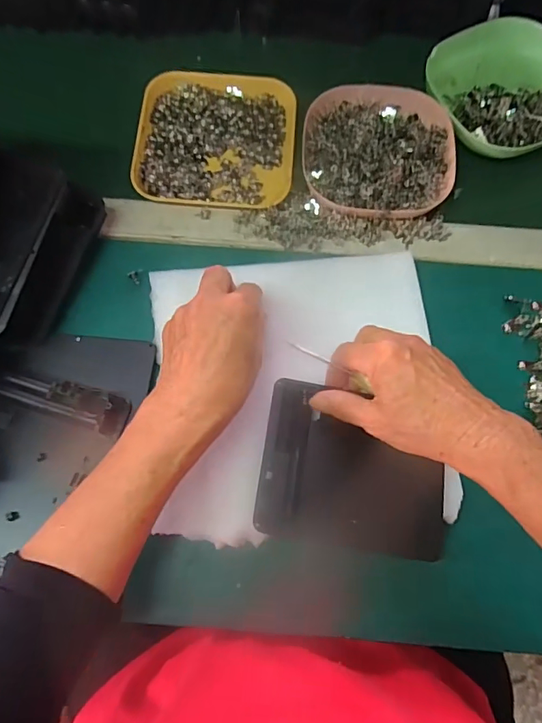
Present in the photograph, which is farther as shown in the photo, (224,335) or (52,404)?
(52,404)

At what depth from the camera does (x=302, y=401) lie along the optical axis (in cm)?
35.9

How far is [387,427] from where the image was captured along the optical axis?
30.8 centimetres

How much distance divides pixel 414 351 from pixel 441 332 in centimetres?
9.9

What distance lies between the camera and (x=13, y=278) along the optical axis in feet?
1.126

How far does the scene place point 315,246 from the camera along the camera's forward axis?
418 millimetres

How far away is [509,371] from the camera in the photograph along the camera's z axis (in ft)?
1.292

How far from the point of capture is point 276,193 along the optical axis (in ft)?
1.430

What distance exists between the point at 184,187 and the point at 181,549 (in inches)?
12.31

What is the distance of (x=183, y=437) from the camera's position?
0.288m

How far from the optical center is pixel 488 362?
39.4cm

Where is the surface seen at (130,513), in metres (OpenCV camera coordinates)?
(-0.082, 0.088, 0.272)

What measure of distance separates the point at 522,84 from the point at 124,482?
1.720ft

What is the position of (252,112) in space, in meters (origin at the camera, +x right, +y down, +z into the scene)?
(-0.019, -0.243, 0.459)

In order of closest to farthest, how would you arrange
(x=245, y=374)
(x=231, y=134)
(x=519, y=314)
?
(x=245, y=374) → (x=519, y=314) → (x=231, y=134)

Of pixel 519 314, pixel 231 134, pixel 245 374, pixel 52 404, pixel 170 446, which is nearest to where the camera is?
pixel 170 446

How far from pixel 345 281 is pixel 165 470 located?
0.226 m

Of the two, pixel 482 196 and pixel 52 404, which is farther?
pixel 482 196

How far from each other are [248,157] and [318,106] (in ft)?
0.271

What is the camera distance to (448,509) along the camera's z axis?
1.159 feet

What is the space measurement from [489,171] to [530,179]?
43 mm

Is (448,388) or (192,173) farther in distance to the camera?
(192,173)

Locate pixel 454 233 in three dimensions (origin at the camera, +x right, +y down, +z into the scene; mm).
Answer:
(165, -115, 426)
